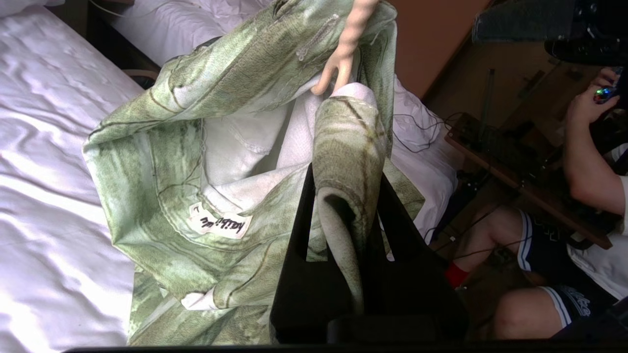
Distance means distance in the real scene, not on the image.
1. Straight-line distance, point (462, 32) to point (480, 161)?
166.4 centimeters.
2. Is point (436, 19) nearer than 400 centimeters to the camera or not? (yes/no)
Yes.
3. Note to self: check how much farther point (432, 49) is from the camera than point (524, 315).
138.7 centimeters.
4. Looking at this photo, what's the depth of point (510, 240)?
117.6 centimeters.
